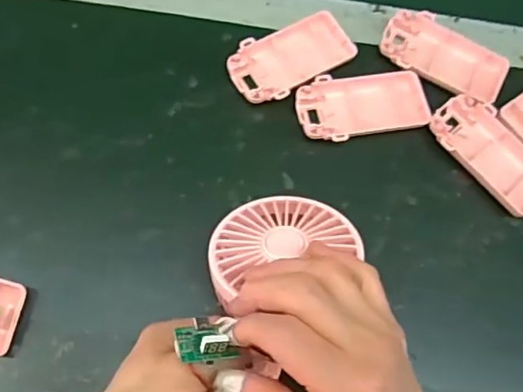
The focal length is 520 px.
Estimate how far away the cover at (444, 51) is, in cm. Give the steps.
Opposite edges: (385, 26), (503, 82)
True size ~ 10.1 cm
Size in the image = sqrt((503 - 385)**2 + (82 - 26)**2) = 131 px
Depth = focal length * true size / size in the image = 520 * 10.1 / 131 = 40.1 cm
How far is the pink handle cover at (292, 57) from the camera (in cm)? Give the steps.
Opposite edges: (234, 85), (339, 24)
True size ~ 9.3 cm
Size in the image = sqrt((339 - 234)**2 + (85 - 24)**2) = 121 px
Depth = focal length * true size / size in the image = 520 * 9.3 / 121 = 40.0 cm
